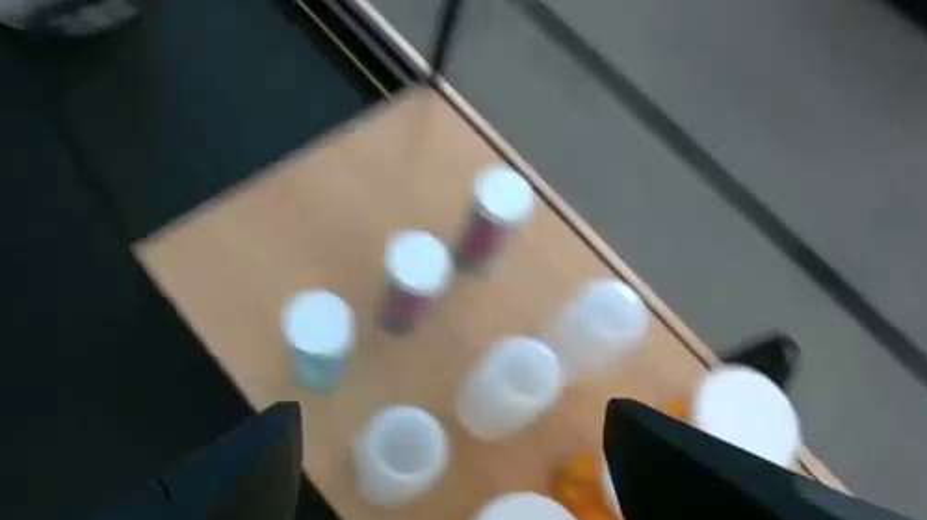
> What depth does the camera see the teal bottle near (318, 335) at (metres)? Roughly is fine.
0.23 m.
